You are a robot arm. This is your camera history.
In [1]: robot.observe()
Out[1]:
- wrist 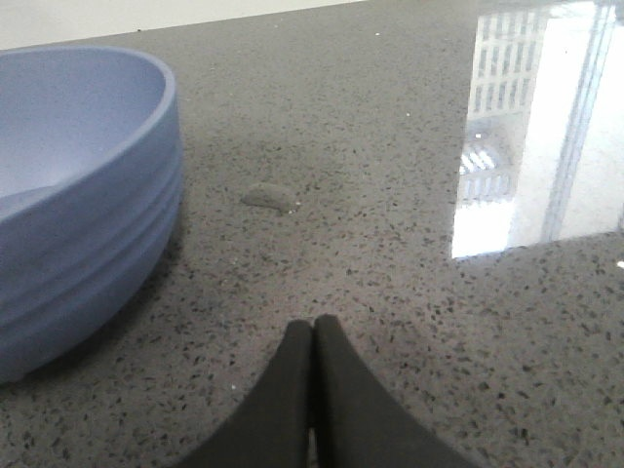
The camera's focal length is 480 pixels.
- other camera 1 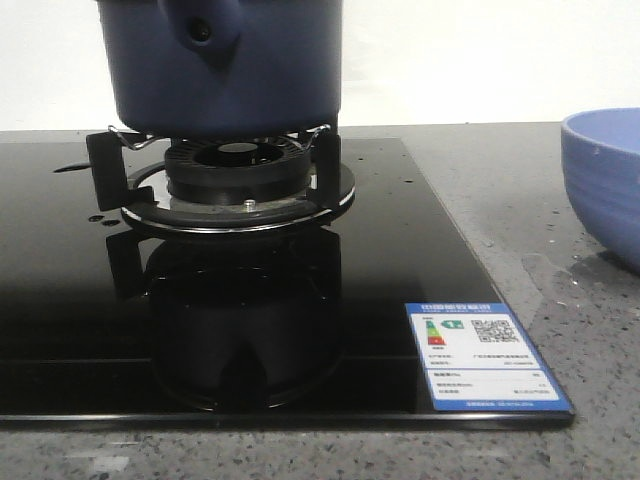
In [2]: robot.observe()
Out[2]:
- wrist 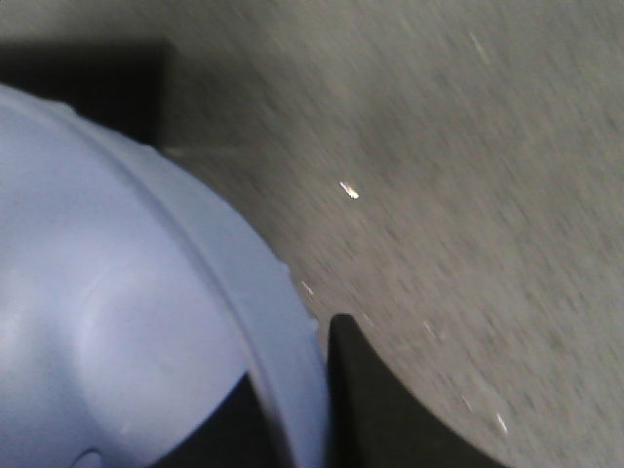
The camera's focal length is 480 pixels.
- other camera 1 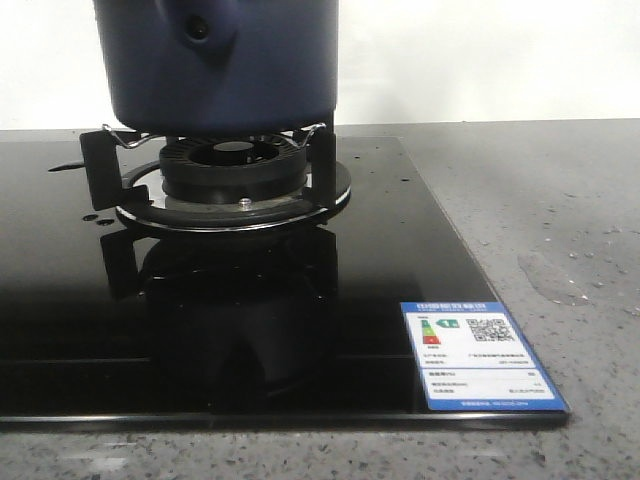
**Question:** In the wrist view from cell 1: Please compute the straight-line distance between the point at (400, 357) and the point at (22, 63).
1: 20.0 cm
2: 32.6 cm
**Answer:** 1

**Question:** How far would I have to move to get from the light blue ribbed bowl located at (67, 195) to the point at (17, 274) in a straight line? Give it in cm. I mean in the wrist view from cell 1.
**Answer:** 2.3 cm

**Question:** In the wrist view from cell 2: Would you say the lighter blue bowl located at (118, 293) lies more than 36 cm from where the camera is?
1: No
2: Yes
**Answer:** 1

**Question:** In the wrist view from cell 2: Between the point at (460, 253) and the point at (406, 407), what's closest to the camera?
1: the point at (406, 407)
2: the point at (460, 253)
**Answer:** 1

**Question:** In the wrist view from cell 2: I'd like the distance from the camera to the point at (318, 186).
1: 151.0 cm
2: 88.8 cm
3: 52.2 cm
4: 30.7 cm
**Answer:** 4

